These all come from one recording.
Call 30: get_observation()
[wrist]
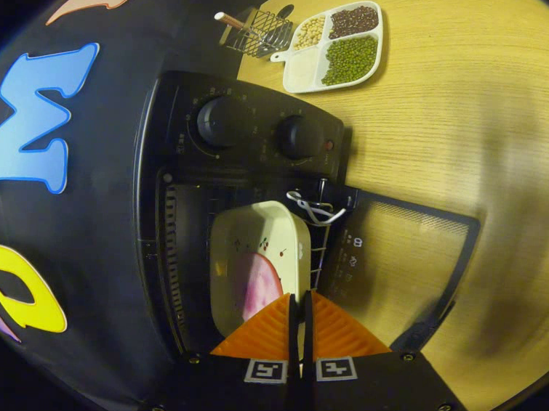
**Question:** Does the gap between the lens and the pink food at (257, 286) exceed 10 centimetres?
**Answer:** yep

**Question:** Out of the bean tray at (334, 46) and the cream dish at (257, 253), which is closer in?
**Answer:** the cream dish

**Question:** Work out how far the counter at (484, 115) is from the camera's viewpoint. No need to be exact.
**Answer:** 11 centimetres

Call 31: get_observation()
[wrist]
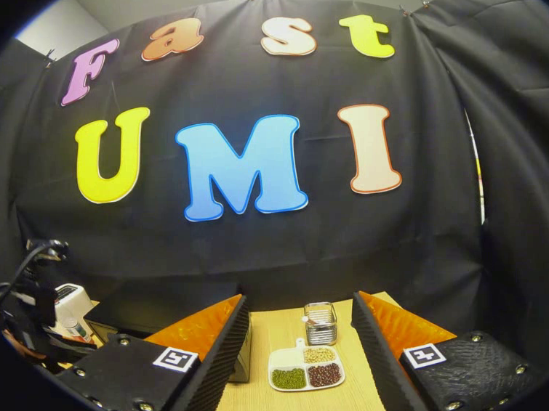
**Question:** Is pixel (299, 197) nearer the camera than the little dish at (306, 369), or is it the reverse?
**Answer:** the little dish at (306, 369)

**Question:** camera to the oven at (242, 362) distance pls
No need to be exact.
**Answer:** 34 centimetres

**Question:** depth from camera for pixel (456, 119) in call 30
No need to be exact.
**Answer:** 13 centimetres

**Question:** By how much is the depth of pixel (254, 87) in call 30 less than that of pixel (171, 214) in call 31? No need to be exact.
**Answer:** 48 centimetres

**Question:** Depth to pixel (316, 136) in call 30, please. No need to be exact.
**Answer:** 17 centimetres

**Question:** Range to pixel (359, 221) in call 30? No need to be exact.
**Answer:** 19 centimetres

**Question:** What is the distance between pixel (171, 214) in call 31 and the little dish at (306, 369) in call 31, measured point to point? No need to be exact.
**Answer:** 57 centimetres

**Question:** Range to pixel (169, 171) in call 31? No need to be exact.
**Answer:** 61 centimetres

